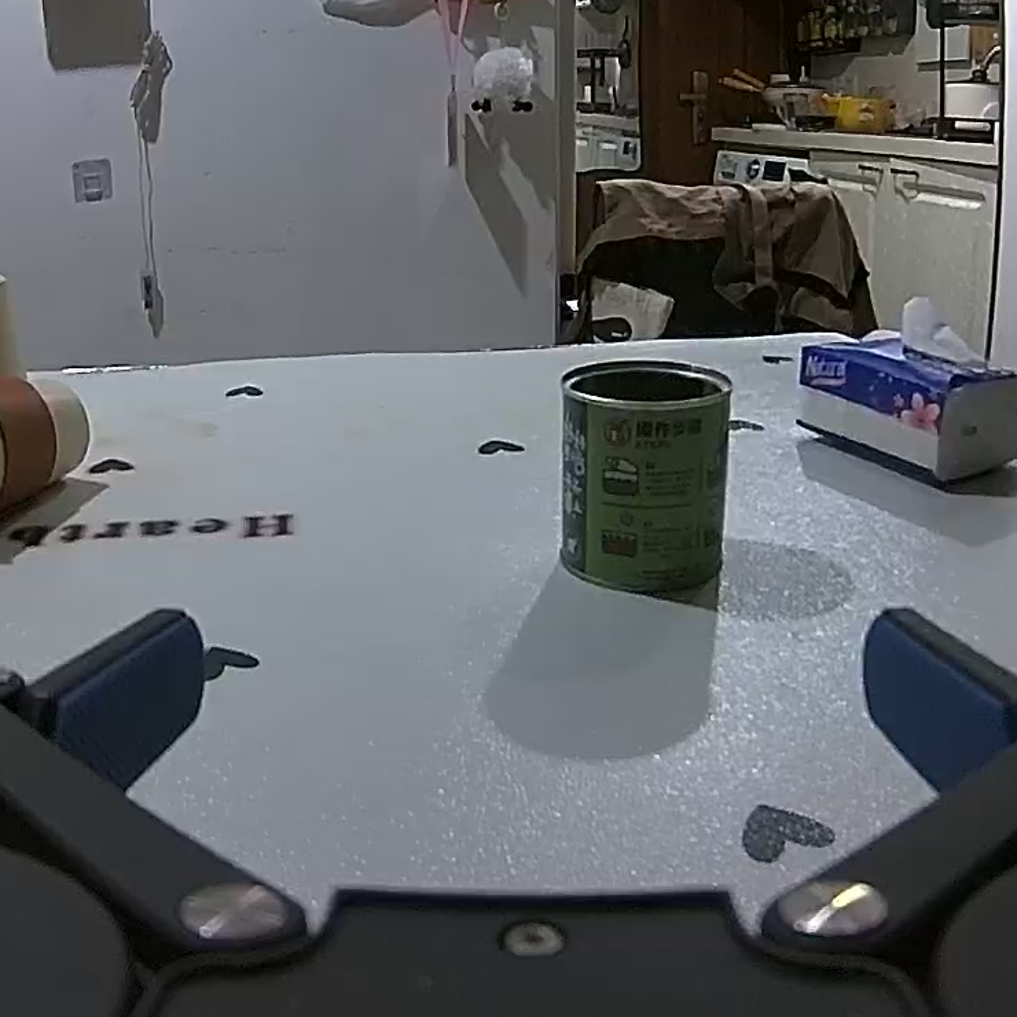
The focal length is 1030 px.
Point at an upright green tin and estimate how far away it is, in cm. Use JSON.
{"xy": [645, 477], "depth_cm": 42.2}
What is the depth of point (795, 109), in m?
3.23
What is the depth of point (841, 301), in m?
1.55
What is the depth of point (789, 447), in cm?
61.6
